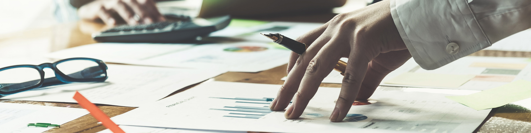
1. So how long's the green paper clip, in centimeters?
3.0cm
